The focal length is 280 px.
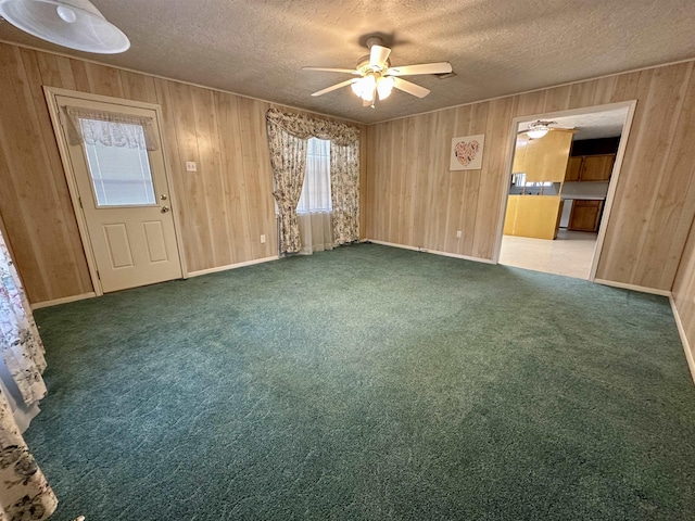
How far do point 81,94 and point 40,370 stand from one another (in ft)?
8.73

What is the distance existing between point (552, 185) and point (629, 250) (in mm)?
4255

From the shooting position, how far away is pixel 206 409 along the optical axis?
1549mm

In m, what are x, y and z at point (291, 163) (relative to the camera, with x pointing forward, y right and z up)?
(4.45, -0.90, 1.56)

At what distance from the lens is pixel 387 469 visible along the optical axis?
1.21 m

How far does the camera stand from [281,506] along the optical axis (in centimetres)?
108

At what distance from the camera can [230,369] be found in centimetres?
188

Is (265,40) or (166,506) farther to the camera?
(265,40)

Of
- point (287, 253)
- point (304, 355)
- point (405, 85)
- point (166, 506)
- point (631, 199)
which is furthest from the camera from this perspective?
point (287, 253)

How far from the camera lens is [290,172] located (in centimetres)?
446

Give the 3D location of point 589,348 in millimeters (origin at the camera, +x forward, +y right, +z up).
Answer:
(2100, 1830, -670)

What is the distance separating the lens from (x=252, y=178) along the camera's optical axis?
4164mm

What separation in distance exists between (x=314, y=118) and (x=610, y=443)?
4947 millimetres

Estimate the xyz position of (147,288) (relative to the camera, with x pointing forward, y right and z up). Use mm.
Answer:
(3354, -2424, -335)

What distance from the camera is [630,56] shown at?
262cm

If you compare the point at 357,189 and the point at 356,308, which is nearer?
the point at 356,308

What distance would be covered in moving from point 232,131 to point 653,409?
480cm

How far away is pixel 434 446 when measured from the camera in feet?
4.32

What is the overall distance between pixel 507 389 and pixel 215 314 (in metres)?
2.47

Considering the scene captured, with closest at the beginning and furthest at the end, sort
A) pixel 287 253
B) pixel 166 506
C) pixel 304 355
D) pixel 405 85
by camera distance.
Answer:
pixel 166 506, pixel 304 355, pixel 405 85, pixel 287 253

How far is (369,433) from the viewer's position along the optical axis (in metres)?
1.39

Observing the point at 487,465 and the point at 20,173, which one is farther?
the point at 20,173

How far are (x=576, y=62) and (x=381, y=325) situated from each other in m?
3.22
